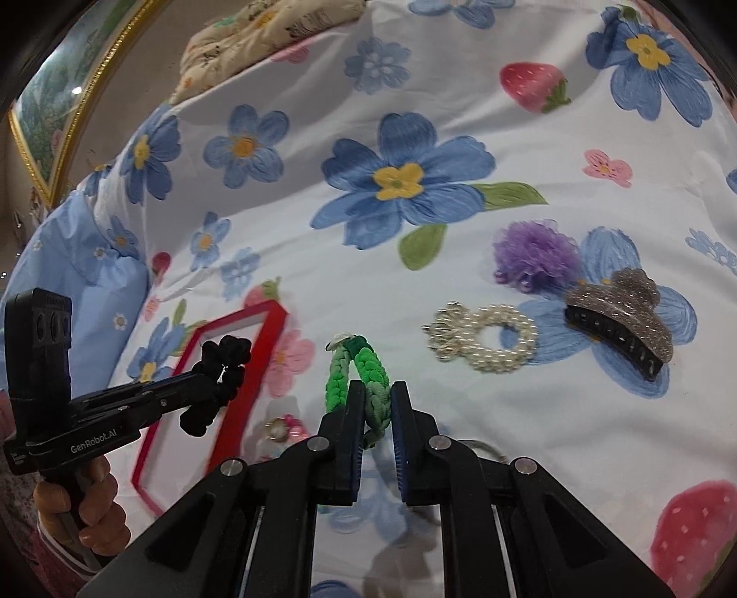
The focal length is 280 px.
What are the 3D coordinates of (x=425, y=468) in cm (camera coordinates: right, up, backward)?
(1.5, -4.4, -7.2)

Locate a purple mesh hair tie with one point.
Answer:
(536, 253)

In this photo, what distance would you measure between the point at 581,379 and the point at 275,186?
521 millimetres

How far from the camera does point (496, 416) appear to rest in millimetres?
162

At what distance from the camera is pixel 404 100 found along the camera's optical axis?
35.1 cm

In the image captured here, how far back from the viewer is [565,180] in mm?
265

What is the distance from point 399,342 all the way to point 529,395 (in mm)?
113

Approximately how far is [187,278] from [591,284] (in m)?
0.69

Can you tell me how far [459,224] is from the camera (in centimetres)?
29.1

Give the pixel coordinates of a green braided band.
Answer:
[359, 370]

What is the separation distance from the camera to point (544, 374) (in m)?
0.16

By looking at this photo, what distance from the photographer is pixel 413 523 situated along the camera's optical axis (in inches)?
5.54

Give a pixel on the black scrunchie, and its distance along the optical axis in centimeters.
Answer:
(216,382), 18.7 centimeters

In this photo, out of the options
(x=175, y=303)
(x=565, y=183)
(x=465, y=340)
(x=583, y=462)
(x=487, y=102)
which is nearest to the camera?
(x=583, y=462)

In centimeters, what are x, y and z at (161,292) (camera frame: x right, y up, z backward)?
(-54.8, 6.1, -58.1)

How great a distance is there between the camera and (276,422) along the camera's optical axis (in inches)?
9.32

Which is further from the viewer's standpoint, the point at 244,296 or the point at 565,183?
the point at 244,296

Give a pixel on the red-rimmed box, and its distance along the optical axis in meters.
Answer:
(247, 399), 0.259 meters

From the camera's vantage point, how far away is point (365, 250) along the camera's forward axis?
329 millimetres

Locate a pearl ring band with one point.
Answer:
[488,343]

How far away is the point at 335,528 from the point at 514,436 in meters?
0.14

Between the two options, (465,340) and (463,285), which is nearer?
(465,340)
